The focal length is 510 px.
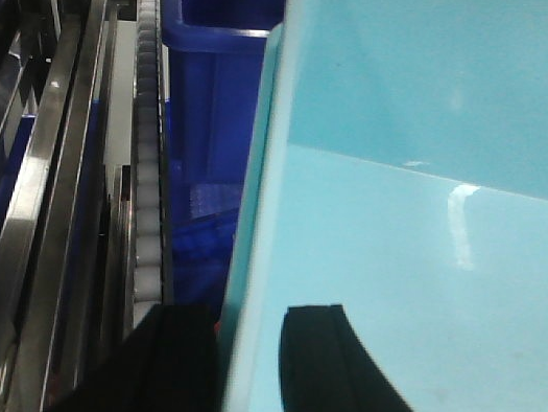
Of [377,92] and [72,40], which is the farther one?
[72,40]

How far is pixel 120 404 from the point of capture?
0.076 metres

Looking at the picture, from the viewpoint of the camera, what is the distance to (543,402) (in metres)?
0.218

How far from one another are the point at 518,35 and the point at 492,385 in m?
0.147

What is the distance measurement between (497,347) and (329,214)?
3.48 inches

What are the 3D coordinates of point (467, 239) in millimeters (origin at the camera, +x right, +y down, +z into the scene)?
(87, 15, 241)

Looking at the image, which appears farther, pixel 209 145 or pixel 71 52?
pixel 71 52

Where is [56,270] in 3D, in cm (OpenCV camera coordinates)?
(-17.8, 5.3, 41.8)

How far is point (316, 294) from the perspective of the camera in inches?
8.93

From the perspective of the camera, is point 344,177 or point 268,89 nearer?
point 268,89

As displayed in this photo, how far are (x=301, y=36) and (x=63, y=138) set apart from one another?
0.408 m

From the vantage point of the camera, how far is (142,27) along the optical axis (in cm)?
81.6

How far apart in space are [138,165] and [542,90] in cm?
40.6

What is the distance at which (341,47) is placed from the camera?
0.232 metres

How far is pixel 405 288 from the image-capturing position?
0.229m

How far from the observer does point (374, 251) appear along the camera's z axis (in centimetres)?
23.3

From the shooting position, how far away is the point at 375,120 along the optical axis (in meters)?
0.243

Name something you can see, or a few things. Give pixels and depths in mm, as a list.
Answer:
- pale light-blue bin (423,225): 240 mm
